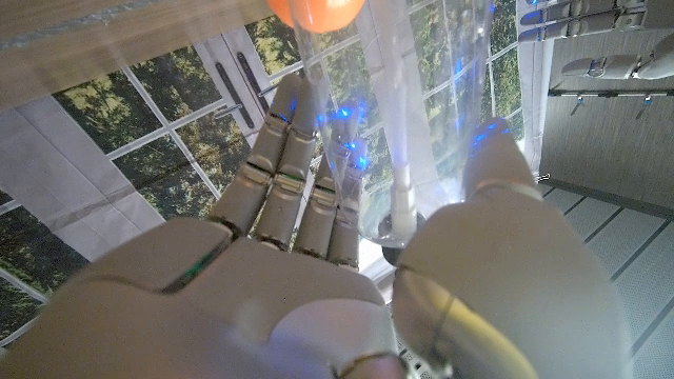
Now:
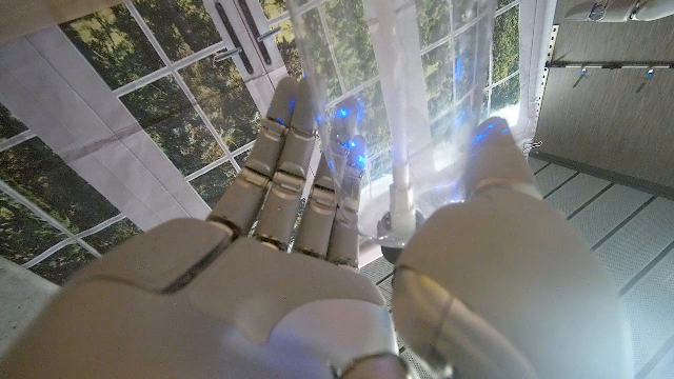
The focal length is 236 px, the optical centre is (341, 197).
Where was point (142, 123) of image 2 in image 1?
[136, 184]
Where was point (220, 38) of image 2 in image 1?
[220, 96]
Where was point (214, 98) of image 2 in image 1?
[213, 154]
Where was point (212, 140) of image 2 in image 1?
[210, 196]
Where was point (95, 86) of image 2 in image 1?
[87, 151]
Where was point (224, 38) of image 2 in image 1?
[224, 96]
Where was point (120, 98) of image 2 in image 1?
[113, 161]
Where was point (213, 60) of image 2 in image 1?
[212, 117]
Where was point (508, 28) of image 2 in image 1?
[508, 69]
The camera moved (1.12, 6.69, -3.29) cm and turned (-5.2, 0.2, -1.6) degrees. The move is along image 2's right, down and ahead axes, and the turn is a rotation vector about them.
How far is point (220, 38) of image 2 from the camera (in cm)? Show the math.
Match in image 1: (220, 96)
Lens distortion: small, but non-square pixels can throw off triangulation
Depth ≈ 48.6 cm
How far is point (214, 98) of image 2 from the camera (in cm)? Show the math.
Match in image 1: (213, 154)
Lens distortion: small, but non-square pixels can throw off triangulation
Depth ≈ 52.5 cm
